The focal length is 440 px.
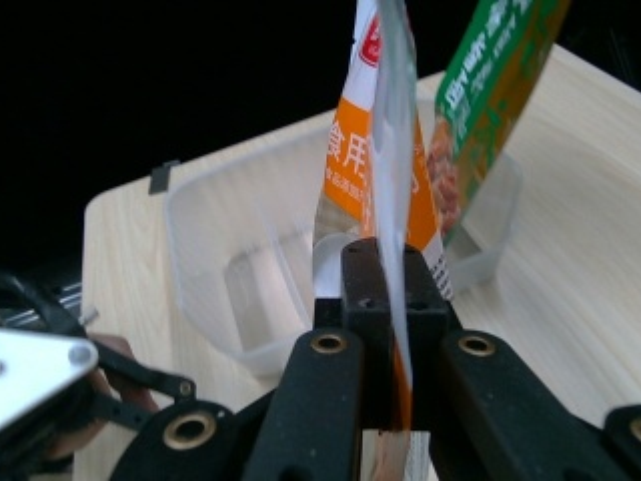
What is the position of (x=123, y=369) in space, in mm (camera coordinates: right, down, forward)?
(-91, 60, 203)

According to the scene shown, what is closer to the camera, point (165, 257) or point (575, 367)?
point (575, 367)

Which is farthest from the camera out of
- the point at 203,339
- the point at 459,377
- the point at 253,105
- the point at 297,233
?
the point at 253,105

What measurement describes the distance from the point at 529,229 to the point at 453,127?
0.128 m

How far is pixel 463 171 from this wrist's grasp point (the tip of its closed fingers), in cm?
17.4

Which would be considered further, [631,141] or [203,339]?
[631,141]

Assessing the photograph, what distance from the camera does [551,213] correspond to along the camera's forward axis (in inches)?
14.58

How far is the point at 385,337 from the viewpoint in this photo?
3.03 inches

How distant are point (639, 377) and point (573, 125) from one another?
0.271 meters

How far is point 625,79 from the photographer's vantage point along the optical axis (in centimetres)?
122.9

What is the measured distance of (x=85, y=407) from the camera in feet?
0.638

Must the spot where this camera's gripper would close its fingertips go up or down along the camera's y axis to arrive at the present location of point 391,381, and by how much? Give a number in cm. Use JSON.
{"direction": "down", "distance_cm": 1.9}

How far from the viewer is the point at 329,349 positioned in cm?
7.0

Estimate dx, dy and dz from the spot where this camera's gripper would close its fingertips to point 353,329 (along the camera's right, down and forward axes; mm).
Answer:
(-6, 9, -35)

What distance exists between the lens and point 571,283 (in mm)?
324

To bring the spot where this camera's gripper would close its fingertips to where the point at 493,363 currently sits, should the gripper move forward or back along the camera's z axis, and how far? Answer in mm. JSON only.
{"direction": "back", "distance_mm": 48}

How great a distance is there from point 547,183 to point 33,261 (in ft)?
3.920

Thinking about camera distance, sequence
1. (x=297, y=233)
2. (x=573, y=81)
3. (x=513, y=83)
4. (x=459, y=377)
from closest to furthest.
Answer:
(x=459, y=377) < (x=513, y=83) < (x=297, y=233) < (x=573, y=81)

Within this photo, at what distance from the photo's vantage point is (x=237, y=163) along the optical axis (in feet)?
1.134

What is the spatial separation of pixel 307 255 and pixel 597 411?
0.794 feet

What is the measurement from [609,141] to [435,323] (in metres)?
0.443

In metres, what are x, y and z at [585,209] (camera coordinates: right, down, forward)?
(0.229, -0.027, 0.367)

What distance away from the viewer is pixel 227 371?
1.088 feet

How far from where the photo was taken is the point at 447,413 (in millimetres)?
71

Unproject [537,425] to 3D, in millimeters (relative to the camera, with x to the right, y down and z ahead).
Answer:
(26, 23, 52)

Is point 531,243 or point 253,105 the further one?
point 253,105

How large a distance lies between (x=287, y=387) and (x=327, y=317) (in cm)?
2.9
